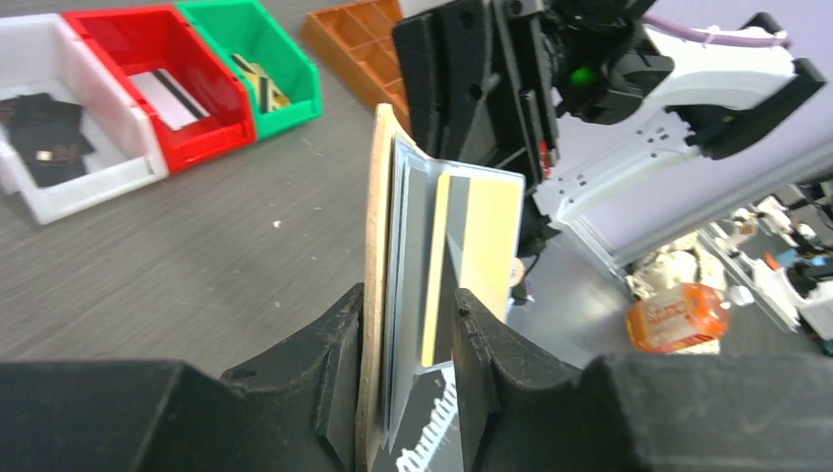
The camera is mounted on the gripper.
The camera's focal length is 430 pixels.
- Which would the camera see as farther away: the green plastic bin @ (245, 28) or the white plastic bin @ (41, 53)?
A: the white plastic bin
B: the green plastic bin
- B
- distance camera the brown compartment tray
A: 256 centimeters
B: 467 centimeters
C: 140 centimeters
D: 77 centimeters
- D
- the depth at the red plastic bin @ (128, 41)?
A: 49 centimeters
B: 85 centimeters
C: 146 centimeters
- A
